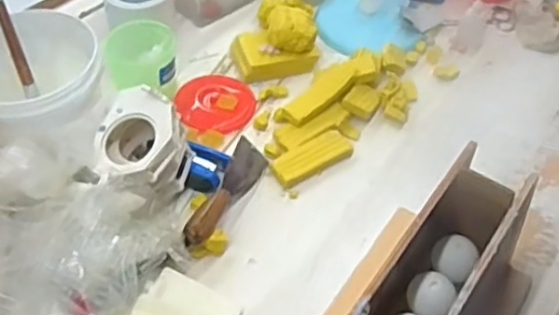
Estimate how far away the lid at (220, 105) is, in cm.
98.6
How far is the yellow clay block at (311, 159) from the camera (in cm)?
91.7
